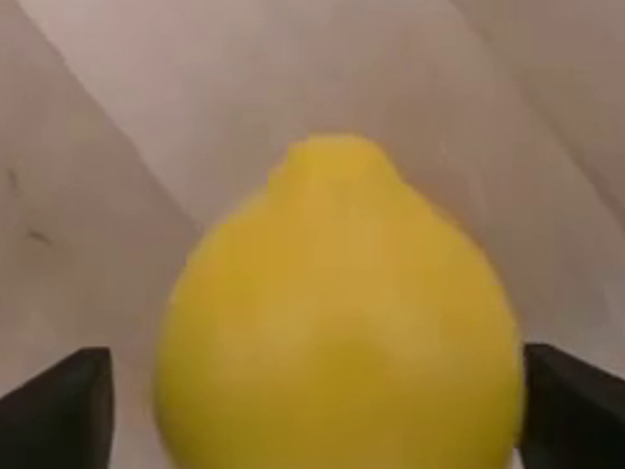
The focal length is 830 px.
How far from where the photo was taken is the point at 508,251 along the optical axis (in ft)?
0.386

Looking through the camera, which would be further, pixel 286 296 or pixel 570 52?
pixel 570 52

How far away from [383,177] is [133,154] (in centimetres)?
4.3

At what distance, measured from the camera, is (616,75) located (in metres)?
0.110

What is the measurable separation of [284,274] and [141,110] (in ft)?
0.139

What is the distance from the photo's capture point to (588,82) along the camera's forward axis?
11.0cm

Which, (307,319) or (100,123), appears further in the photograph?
(100,123)

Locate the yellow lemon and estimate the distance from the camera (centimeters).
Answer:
[338, 368], 8.6 centimeters

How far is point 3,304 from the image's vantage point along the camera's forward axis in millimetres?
129

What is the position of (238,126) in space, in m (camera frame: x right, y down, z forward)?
(-0.011, -0.015, 0.117)

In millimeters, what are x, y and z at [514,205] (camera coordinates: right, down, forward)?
(27, -4, 116)

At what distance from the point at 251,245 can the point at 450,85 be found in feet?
0.126

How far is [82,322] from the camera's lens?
5.04 inches

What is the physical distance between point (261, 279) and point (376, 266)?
0.041 feet

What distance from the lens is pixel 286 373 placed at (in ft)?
0.286

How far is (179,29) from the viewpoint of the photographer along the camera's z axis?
114 mm

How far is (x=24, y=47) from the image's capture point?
117 mm
